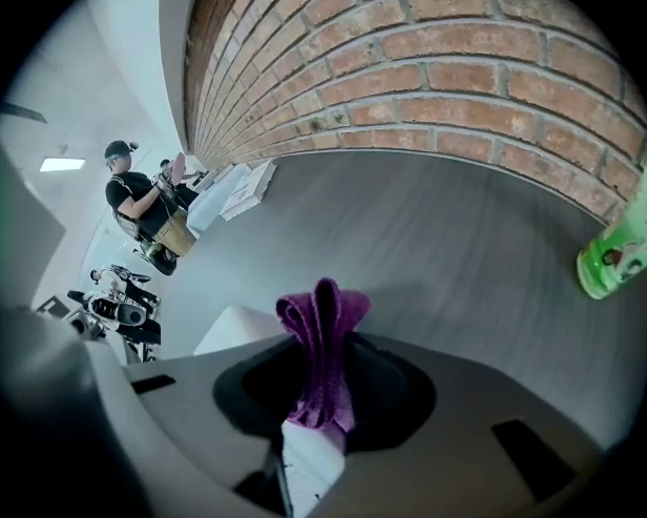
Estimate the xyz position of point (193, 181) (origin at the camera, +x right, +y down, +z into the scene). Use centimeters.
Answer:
(-289.6, -171.9, 273.3)

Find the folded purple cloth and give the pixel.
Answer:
(321, 310)

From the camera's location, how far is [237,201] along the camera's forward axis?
1.495ft

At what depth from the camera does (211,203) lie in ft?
3.08

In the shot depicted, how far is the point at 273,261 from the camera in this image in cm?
28.0

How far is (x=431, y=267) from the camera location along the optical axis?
161 millimetres

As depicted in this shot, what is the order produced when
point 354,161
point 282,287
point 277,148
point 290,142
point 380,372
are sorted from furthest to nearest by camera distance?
point 277,148 → point 290,142 → point 354,161 → point 282,287 → point 380,372

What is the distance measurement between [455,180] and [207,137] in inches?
72.81

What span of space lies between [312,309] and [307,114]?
1.682 ft

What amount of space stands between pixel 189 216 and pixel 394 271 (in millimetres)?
1440

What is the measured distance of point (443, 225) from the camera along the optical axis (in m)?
0.18

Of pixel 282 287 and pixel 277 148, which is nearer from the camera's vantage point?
pixel 282 287

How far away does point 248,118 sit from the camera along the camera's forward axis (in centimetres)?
51.5

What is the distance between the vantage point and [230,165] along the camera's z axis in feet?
3.79

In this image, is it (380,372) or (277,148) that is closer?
(380,372)

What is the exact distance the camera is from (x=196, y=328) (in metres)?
0.29

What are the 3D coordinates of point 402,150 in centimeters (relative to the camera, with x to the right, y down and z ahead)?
(17.4, -23.8, 28.5)

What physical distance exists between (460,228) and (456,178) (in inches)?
4.35
